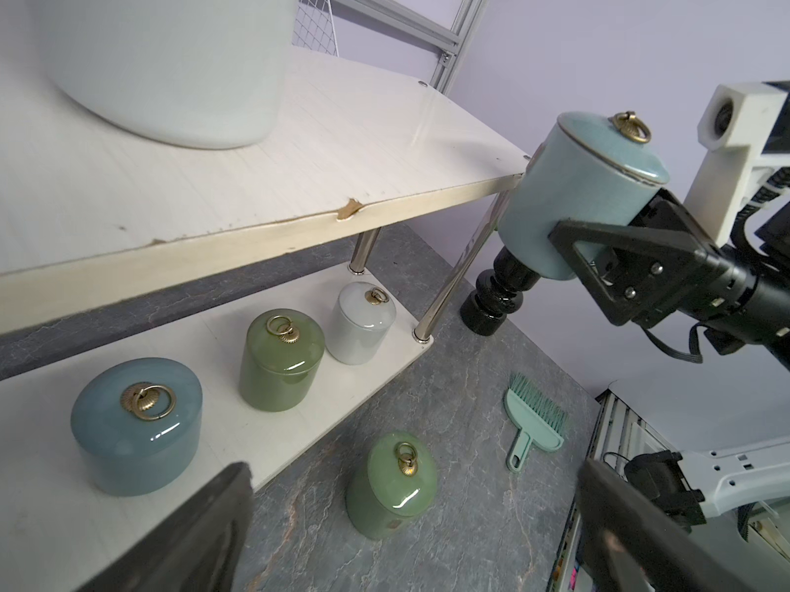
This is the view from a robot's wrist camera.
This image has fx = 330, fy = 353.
Taking the top-left corner as the origin, which would have the minimum y pixel coordinate, the white canister located at (365,309) or the pale blue canister located at (138,408)?
A. the pale blue canister
B. the white canister
Answer: B. the white canister
After turning the image a quarter turn counterclockwise, would the pale blue canister located at (138,408) sit above or below the white canister located at (365,309)?
A. above
B. below
Answer: B. below
Would a student be correct in claiming the camera is closer to the pale blue canister located at (138,408) than to the white canister located at (365,309)?
A. yes
B. no
Answer: A. yes
Someone directly in front of the camera, looking back at it, wants to face the pale blue canister located at (138,408). Should they turn right or left?
A. right
B. left
Answer: A. right
If a background remover erased everything farther away than the nearer of the white canister located at (365,309) and the pale blue canister located at (138,408), would the white canister located at (365,309) survive?
A. yes
B. no
Answer: B. no
